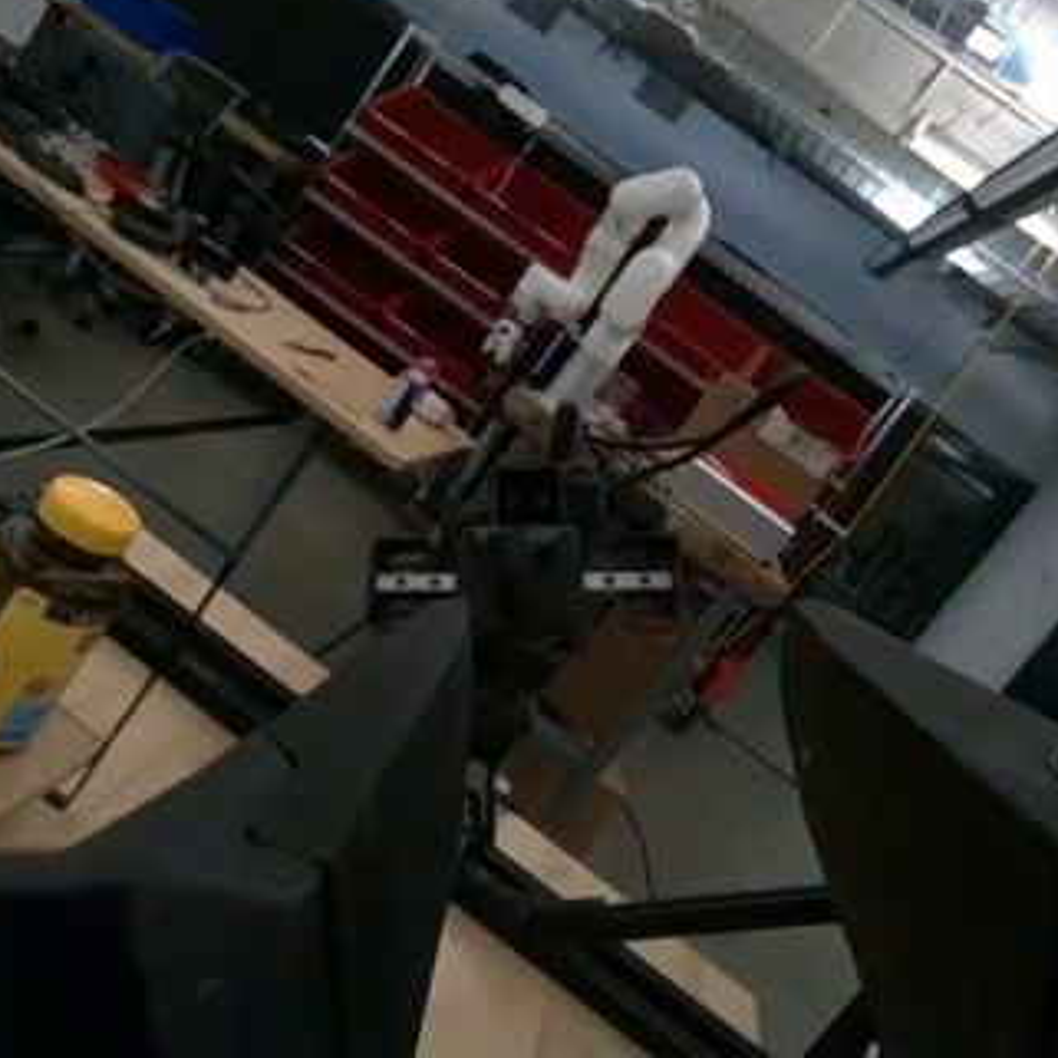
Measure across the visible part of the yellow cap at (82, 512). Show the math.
Actual size: about 4.6 cm
Edge pixels: (44, 493), (132, 537)
Size in the image = sqrt((132 - 44)^2 + (537 - 493)^2) = 98 px
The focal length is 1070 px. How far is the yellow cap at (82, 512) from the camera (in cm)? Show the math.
Depth = focal length * actual size / size in the image = 1070 * 4.6 / 98 = 50.2 cm
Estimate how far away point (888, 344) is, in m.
4.792
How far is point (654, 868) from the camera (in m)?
2.994
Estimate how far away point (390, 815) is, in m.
0.069
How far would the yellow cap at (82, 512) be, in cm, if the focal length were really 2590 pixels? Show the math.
Depth = focal length * actual size / size in the image = 2590 * 4.6 / 98 = 121.6 cm
